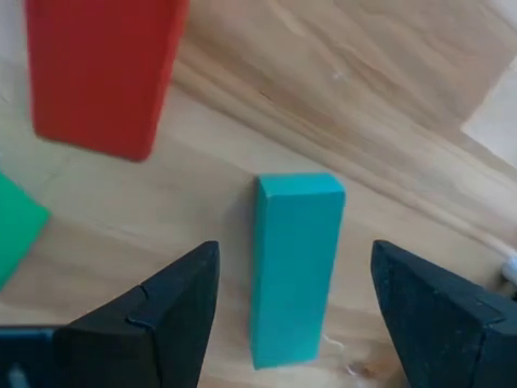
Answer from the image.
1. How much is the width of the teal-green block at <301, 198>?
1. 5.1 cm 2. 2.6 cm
2.
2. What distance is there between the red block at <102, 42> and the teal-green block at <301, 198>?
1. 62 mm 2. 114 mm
1.
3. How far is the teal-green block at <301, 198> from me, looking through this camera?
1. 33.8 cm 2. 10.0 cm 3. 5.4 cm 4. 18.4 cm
2.
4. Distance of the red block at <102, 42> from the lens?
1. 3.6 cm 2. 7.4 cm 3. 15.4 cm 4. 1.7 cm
2.
